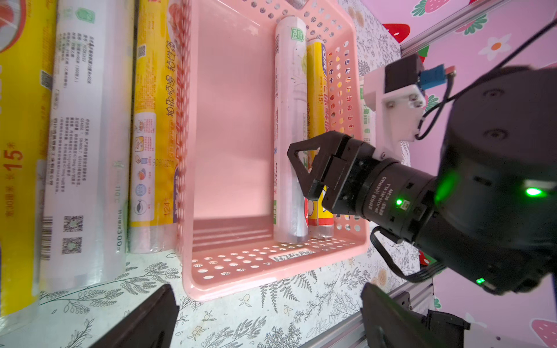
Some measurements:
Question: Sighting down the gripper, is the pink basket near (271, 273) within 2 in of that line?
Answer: Nope

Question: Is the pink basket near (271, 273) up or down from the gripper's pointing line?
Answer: Down

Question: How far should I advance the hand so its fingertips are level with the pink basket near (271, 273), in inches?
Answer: About 2.4 in

